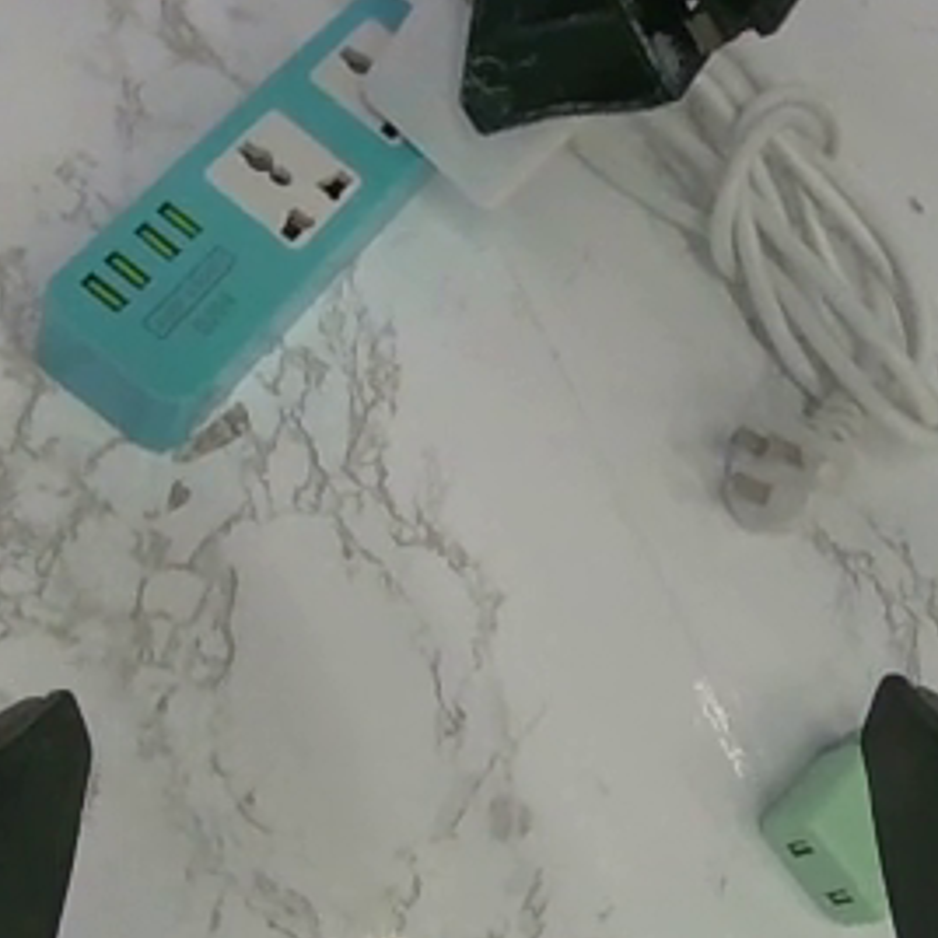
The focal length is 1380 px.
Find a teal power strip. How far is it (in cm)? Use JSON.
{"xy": [204, 271], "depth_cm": 36.8}
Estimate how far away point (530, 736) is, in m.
0.389
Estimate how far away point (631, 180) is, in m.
0.469
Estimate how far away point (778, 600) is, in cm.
43.4
